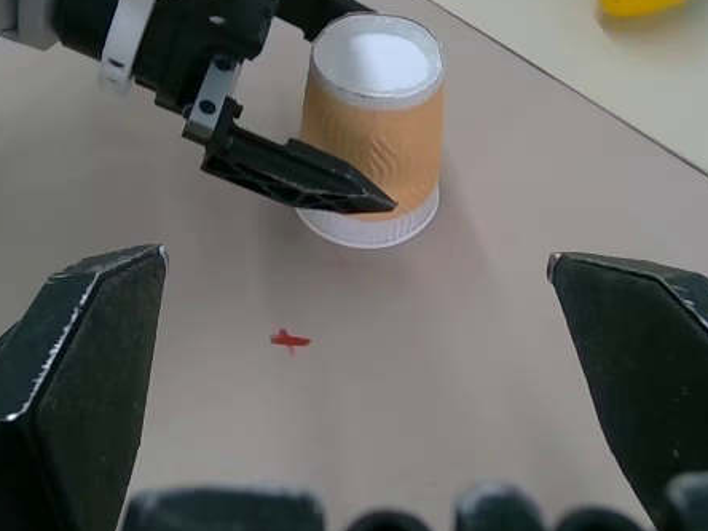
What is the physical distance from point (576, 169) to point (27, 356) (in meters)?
0.315

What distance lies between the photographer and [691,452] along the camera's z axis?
0.073 m

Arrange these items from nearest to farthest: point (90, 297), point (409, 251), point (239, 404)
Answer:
point (90, 297) → point (239, 404) → point (409, 251)

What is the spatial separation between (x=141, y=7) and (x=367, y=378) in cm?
16.3

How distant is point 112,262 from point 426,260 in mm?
223

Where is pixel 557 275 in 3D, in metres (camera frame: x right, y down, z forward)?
(0.032, 0.001, 0.102)

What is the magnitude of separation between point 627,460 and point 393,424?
171mm

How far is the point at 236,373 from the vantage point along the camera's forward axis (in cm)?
25.9

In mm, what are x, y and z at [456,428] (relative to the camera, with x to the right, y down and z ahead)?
(40, 63, 253)

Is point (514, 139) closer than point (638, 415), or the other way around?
point (638, 415)

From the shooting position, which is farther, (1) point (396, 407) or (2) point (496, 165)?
(2) point (496, 165)

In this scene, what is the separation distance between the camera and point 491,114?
35.3cm

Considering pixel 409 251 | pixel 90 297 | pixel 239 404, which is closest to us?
pixel 90 297

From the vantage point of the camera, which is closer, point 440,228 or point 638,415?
point 638,415

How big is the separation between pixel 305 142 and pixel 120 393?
20.2cm

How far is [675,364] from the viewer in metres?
0.075

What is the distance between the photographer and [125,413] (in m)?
0.080

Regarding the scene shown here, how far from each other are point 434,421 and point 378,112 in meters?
0.122

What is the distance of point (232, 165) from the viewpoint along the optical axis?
0.788 feet

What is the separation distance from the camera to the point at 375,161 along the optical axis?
0.254m

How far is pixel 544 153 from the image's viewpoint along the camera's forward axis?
13.30 inches

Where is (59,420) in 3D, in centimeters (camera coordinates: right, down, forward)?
(-2.9, 1.5, 6.1)

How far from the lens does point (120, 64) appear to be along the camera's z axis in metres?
0.207
